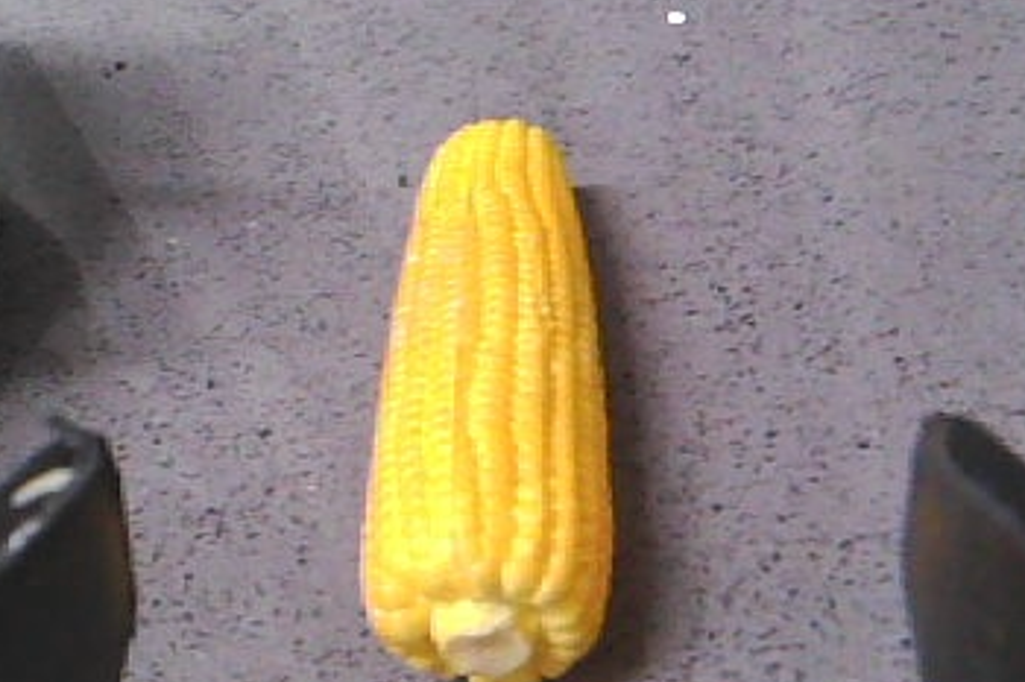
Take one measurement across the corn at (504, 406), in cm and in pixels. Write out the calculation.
True size ≈ 4.8 cm
Edge pixels: (382, 406), (604, 406)
Size in the image = 604 - 382 = 222 px
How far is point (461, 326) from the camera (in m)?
0.315
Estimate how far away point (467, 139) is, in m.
0.386
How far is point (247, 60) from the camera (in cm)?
51.5
